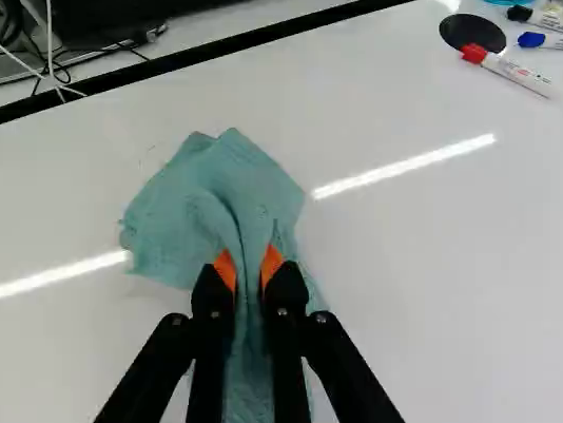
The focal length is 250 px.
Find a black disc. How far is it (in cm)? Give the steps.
Location: (461, 29)
Opposite edges: (440, 29), (504, 35)
Apparent size = sqrt((504 - 440)**2 + (35 - 29)**2) = 64 px
Actual size ~ 8.8 cm
Distance from the camera = focal length * actual size / apparent size = 250 * 8.8 / 64 = 34.4 cm
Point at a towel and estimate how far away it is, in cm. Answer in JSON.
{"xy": [221, 196], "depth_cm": 17.8}
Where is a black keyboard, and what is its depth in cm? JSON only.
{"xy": [104, 6], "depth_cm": 35.1}
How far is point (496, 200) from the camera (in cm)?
24.8
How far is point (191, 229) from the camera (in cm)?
19.4
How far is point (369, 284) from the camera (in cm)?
22.6
